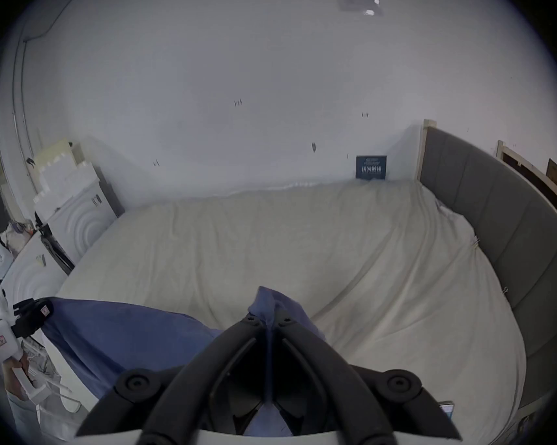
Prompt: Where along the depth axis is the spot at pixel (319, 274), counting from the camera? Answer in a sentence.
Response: Its depth is about 47.4 centimetres.

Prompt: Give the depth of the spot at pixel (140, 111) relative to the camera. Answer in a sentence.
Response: The depth is 79.1 centimetres.

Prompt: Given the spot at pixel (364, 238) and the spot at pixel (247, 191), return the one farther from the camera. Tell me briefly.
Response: The spot at pixel (247, 191), I'd say.

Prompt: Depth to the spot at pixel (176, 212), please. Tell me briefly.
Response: Estimated at 90.8 centimetres.

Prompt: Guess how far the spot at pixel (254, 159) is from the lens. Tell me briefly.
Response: 95.2 centimetres from the camera.

